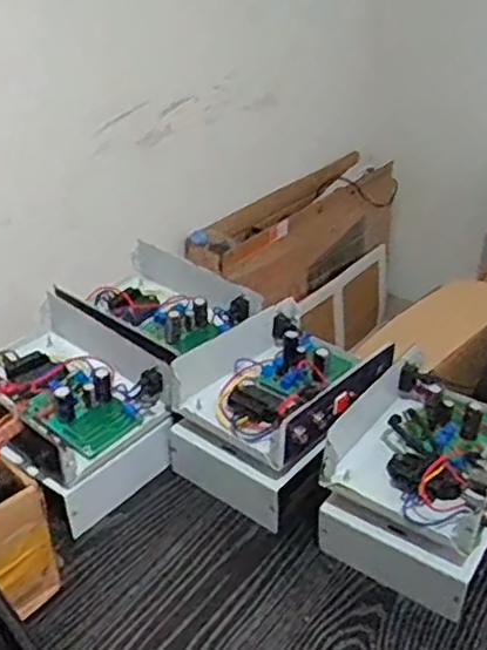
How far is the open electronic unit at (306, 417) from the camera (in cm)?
76.7
